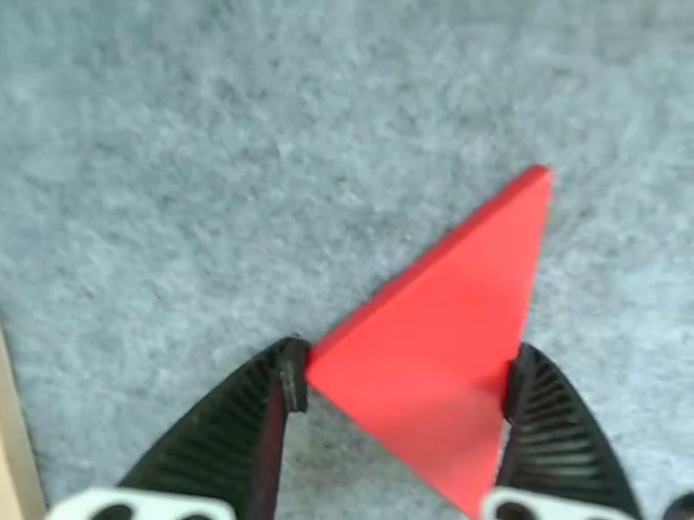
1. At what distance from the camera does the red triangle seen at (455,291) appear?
10.4 centimeters
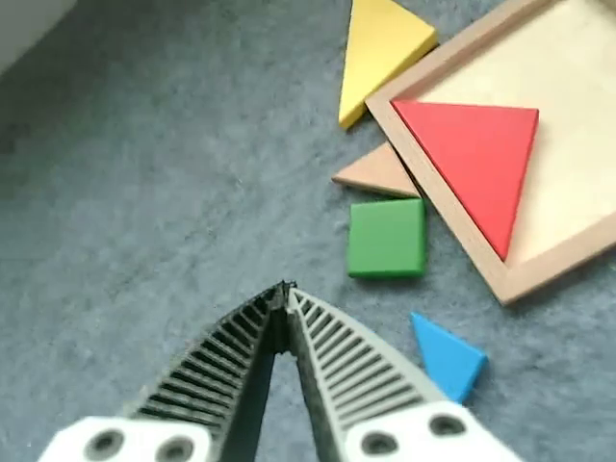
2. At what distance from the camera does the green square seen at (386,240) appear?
20.1 centimeters
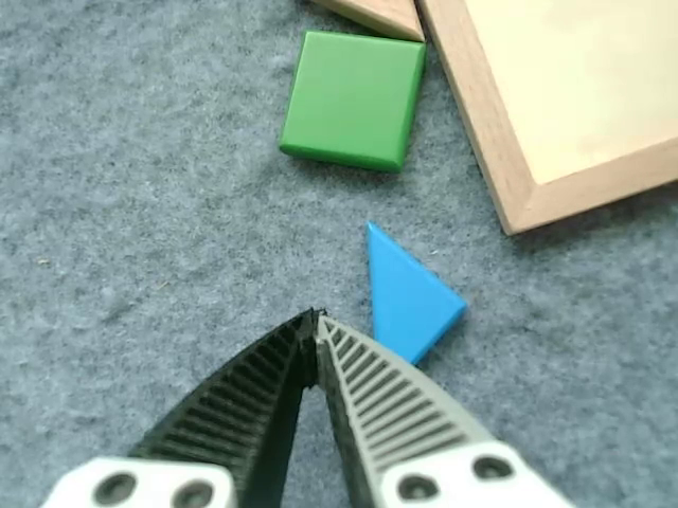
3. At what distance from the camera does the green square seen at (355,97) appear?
13.2 centimeters
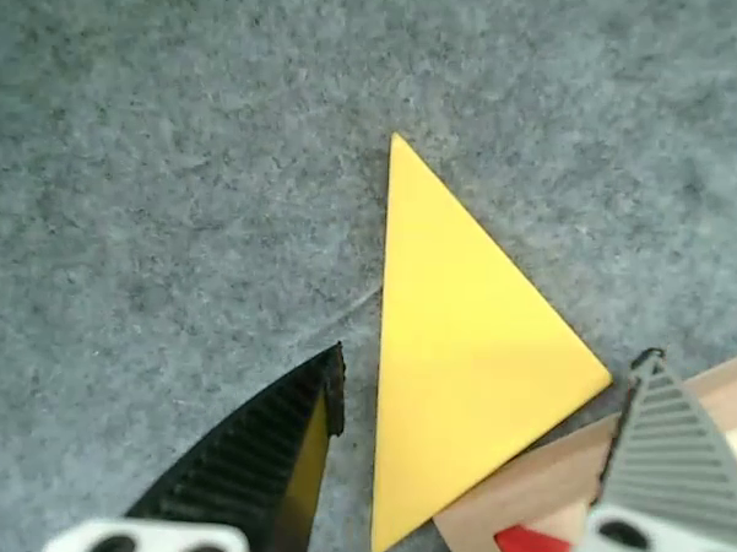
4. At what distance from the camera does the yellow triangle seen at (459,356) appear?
11.9 centimeters
